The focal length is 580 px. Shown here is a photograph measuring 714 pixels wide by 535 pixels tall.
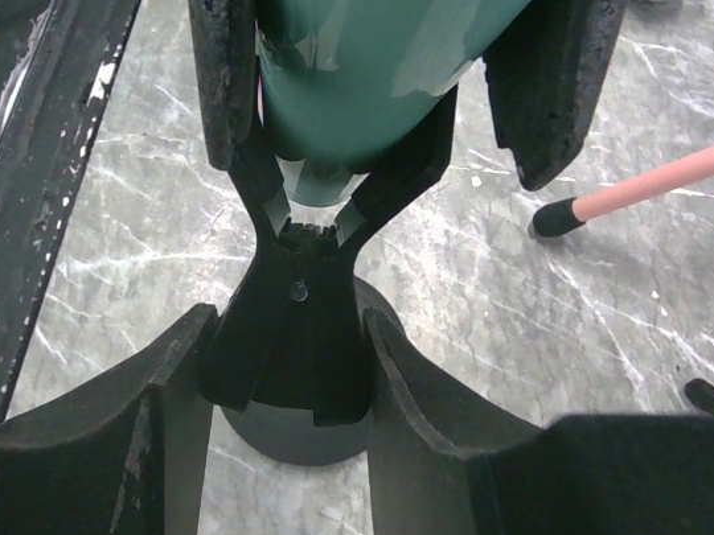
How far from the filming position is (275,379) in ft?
0.426

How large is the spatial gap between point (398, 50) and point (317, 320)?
6.6 centimetres

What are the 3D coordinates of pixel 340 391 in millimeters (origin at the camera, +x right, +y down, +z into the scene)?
(-4, 28, 130)

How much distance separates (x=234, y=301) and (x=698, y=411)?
0.984 ft

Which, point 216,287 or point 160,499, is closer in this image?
point 160,499

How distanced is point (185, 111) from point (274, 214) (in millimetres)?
300

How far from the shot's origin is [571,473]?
3.5 centimetres

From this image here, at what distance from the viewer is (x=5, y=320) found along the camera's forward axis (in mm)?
332

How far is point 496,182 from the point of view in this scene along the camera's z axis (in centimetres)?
36.8

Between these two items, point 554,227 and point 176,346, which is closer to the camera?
point 176,346

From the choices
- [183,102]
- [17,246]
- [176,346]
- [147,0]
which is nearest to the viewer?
[176,346]

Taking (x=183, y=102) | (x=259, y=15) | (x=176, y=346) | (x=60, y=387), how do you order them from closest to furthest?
(x=259, y=15) → (x=176, y=346) → (x=60, y=387) → (x=183, y=102)

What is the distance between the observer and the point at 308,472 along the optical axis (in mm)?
310

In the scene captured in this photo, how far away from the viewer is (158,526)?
82mm

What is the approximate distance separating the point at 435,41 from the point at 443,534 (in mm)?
56

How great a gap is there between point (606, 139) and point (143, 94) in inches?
12.25

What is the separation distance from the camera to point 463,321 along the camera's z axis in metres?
0.339

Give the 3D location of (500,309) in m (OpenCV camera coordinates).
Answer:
(0.082, 0.024, 0.341)

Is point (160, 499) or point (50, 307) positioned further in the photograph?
point (50, 307)

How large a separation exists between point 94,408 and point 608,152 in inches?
14.47

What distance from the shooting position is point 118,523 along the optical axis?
0.214ft

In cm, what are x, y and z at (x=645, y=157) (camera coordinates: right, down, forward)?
(18.1, -7.0, 37.5)

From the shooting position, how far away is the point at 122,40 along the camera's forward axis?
401mm
